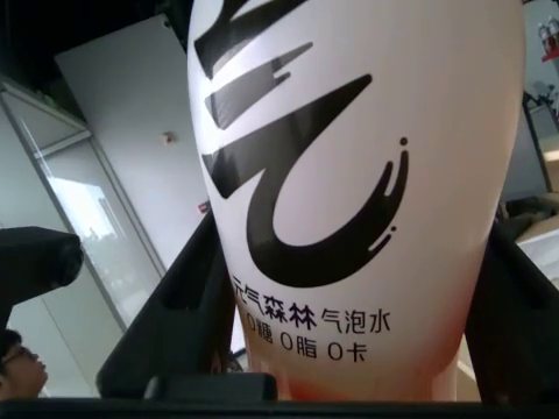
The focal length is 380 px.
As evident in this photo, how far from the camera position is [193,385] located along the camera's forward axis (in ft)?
0.206

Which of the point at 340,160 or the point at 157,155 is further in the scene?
the point at 157,155

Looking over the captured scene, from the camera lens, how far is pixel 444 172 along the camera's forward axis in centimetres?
6.2

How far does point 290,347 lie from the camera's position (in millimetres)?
82

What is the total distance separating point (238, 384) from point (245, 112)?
45 mm

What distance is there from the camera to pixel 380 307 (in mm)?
72

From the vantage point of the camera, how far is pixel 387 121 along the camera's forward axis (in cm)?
5.8

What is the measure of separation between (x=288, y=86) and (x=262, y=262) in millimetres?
34

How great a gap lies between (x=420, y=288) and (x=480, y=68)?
0.040 metres

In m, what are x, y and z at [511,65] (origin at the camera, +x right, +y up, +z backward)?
(0.039, 0.024, -0.060)

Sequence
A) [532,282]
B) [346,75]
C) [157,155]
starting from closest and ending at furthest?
[346,75] → [532,282] → [157,155]

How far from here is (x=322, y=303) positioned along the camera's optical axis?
0.074 metres

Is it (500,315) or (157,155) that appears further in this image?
(157,155)

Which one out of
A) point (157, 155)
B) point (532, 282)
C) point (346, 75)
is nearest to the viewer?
point (346, 75)

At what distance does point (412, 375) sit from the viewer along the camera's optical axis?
0.082 m

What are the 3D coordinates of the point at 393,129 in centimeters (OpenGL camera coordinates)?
(1.8, 1.3, -5.9)

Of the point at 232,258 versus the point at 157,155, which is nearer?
the point at 232,258

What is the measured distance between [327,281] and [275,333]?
0.020 meters

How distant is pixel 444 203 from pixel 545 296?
0.119 feet

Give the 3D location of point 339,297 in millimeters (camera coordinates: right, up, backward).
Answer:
(12, -17, -72)

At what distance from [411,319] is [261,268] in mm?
32

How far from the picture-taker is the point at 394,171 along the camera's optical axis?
0.201 ft

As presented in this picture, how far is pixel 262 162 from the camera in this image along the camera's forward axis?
0.219ft
